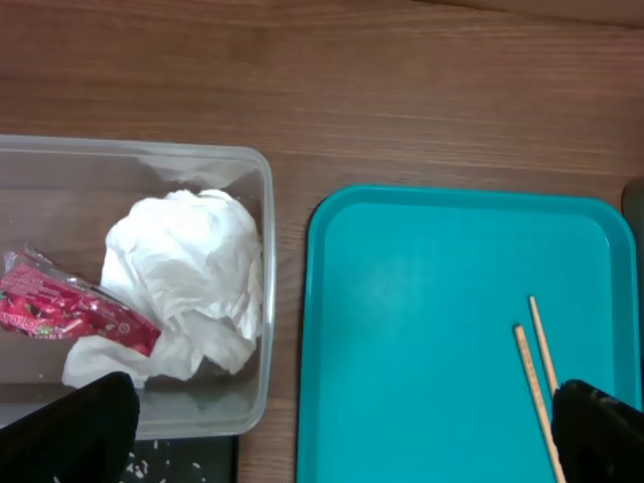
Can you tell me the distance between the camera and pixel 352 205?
39.0 cm

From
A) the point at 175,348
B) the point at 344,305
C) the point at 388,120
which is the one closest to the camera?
the point at 175,348

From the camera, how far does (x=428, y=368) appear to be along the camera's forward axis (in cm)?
37.8

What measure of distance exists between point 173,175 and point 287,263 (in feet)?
0.387

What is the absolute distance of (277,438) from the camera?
1.200 ft

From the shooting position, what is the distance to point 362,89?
41.1 cm

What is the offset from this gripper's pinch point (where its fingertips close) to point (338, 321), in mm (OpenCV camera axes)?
(10, 35, 282)

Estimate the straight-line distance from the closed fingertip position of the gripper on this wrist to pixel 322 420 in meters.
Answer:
0.293

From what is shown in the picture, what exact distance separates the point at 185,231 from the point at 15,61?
0.715 feet

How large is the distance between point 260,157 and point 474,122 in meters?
0.232

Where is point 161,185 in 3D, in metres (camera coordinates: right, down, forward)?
(-0.133, -0.047, 0.372)

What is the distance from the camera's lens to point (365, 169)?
0.401 meters

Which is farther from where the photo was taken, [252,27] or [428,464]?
[252,27]

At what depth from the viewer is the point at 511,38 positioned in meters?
0.431

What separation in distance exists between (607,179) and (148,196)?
43.7cm

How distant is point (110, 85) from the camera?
1.291 ft

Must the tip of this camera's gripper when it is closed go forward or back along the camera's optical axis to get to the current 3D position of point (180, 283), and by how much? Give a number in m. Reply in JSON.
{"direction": "forward", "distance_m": 0.255}

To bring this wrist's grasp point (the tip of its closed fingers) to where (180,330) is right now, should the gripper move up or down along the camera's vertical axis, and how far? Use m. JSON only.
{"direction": "down", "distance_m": 0.036}

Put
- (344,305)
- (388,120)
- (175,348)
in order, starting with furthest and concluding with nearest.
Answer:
(388,120), (344,305), (175,348)

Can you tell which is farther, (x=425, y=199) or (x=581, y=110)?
(x=581, y=110)

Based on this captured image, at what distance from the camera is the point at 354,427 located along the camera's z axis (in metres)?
0.366

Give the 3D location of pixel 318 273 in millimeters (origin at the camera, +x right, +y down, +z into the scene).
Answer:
(-2, 27, 377)

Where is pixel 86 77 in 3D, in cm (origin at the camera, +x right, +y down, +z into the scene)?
(-20.6, -14.4, 39.3)

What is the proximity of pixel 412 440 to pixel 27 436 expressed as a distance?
354mm

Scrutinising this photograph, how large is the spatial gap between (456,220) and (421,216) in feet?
0.110

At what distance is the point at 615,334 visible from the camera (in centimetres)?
39.1

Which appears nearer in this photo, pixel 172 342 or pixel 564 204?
pixel 172 342
